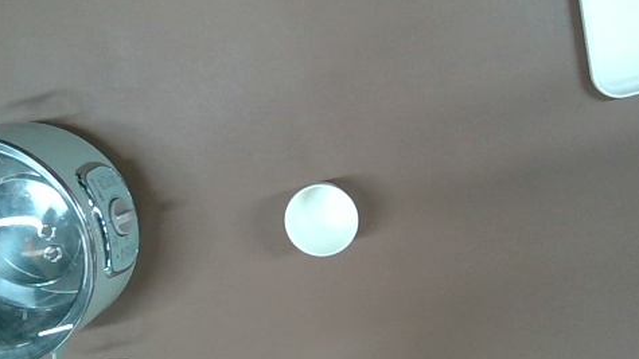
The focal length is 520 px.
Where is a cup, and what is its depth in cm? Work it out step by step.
Location: (322, 218)
Edge pixels: (295, 194), (346, 245)
Span in the image = √((346 − 295)² + (245 − 194)²) = 72 px
Physical span ≈ 7.5 cm
Distance = focal length × physical span ÷ span in the image = 520 × 7.5 ÷ 72 = 54.2 cm
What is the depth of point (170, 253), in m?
0.65
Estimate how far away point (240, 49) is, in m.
0.60
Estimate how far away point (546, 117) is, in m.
0.60
